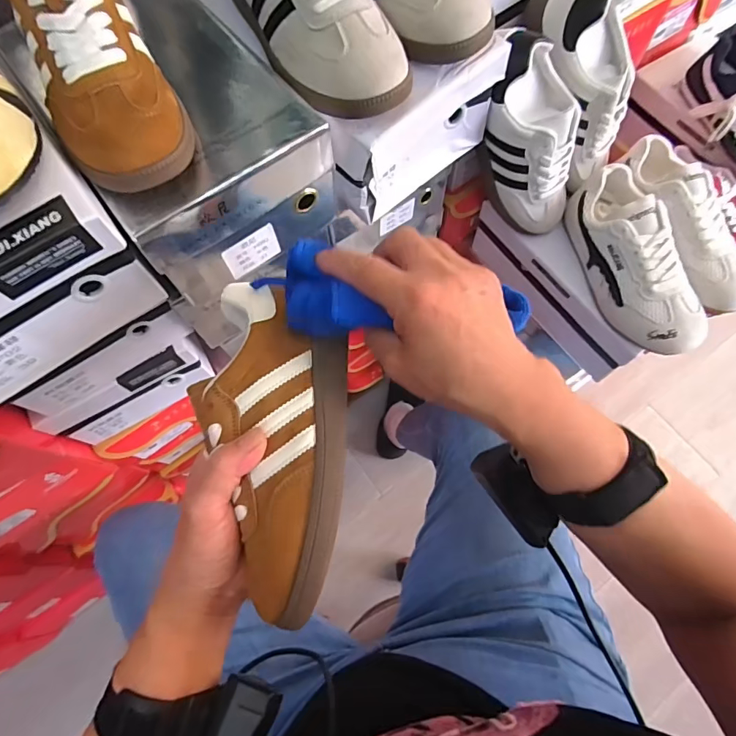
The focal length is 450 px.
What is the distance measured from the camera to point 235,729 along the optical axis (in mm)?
266

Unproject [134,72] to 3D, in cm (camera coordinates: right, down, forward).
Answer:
(-15.2, -19.3, 29.6)

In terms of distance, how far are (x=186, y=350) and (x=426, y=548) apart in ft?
1.12

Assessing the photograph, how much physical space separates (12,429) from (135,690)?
0.30 meters

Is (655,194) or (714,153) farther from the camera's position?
(714,153)

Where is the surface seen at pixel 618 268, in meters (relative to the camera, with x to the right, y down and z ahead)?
(0.288, -0.114, 0.521)

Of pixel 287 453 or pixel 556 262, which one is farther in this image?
pixel 556 262

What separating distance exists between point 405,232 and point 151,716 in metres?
0.32

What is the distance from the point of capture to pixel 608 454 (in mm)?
253

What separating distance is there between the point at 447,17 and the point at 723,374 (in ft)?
3.51

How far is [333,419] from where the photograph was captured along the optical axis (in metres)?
0.28

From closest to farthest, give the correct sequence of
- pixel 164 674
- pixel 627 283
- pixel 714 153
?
1. pixel 164 674
2. pixel 627 283
3. pixel 714 153

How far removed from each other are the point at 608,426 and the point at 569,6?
434 mm

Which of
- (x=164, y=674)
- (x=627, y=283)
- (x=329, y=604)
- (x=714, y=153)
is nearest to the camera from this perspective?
(x=164, y=674)

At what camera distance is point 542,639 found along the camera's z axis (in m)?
0.39

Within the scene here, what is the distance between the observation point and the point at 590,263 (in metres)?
0.55

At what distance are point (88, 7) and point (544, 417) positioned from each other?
1.235 feet

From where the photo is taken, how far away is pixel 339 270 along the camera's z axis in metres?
0.27

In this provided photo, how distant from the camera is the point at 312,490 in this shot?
10.32 inches

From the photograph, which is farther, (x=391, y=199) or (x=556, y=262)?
(x=556, y=262)

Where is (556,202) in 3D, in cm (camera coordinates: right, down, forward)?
(22.8, -20.1, 54.8)

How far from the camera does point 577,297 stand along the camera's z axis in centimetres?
56.6

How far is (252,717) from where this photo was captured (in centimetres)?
26.9
